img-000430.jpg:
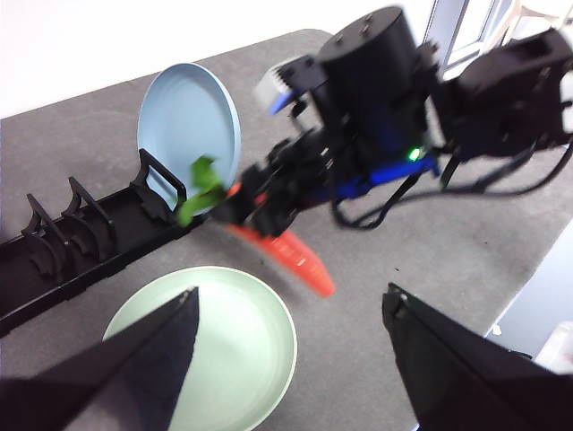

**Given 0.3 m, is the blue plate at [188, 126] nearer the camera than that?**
no

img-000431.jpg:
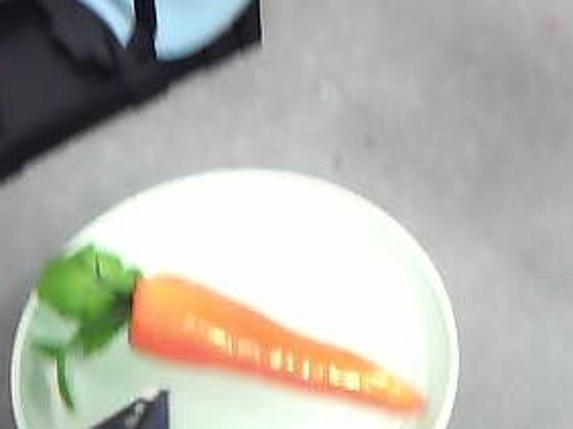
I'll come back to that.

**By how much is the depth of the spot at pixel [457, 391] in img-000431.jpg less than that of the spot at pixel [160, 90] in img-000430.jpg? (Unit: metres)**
0.125 m

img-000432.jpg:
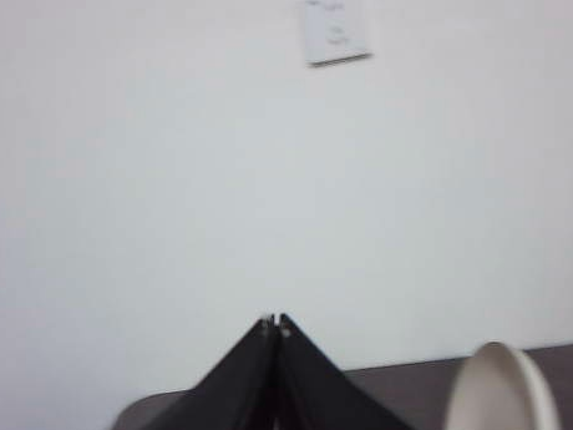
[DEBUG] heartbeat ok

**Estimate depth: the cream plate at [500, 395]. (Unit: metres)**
0.549 m

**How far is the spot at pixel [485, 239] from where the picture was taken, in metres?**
0.844 m

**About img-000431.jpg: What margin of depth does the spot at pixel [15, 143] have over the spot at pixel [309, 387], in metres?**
0.088 m

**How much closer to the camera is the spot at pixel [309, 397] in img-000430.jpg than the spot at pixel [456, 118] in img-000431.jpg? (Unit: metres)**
0.120 m

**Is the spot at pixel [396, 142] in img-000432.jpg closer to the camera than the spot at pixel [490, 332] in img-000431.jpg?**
no

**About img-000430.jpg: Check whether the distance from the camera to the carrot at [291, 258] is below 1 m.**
yes

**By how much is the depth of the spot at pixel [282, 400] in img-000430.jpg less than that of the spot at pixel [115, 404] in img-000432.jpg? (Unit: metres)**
0.499 m

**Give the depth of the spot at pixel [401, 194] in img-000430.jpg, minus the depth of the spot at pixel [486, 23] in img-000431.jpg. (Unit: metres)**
-0.169 m

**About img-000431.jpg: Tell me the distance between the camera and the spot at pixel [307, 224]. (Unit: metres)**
0.481 m

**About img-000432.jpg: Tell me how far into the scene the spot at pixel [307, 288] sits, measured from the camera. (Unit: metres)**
0.867 m

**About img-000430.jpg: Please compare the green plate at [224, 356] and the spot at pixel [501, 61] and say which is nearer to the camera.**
the spot at pixel [501, 61]

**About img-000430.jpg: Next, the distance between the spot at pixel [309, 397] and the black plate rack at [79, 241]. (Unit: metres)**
0.341 m

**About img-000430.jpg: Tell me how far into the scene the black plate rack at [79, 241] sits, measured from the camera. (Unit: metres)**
0.520 m

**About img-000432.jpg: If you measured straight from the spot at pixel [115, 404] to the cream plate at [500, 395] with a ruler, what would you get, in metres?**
0.621 m

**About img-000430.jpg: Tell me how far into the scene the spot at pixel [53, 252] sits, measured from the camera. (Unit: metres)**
0.493 m

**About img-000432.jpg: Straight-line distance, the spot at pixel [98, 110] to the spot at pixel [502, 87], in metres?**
0.574 m

